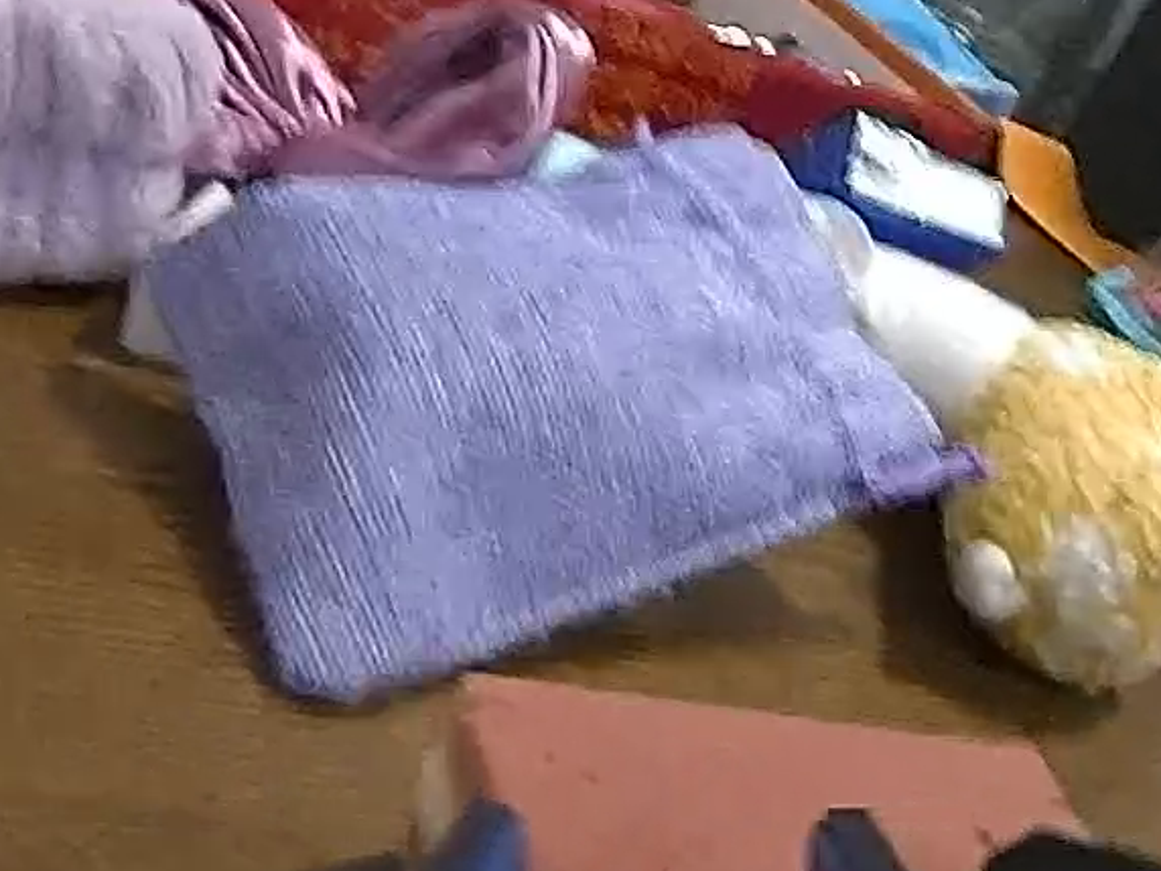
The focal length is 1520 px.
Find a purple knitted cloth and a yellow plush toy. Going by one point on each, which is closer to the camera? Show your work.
Purple knitted cloth: pixel (484, 421), depth: about 23.4 cm
Yellow plush toy: pixel (1082, 539), depth: about 29.8 cm
Compare the depths: 23.4 < 29.8
Answer: purple knitted cloth
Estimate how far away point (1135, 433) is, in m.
0.32
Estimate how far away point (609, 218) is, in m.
0.28
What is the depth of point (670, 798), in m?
0.17
